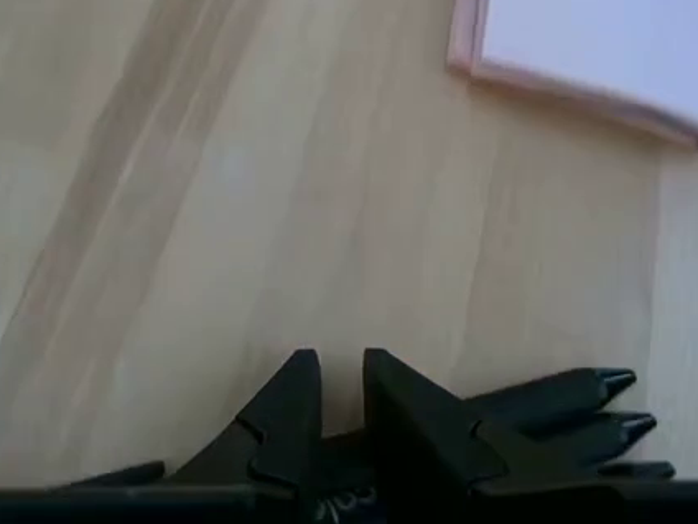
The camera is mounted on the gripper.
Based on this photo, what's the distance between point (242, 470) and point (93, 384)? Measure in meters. About 0.041 m, straight-line.
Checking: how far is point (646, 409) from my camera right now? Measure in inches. 4.6 in, roughly.
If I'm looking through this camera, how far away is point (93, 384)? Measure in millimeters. About 85 mm.
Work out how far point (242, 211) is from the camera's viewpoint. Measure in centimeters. The depth is 10.1 cm.
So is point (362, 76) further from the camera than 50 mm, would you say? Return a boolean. true
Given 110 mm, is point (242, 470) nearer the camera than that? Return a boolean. true
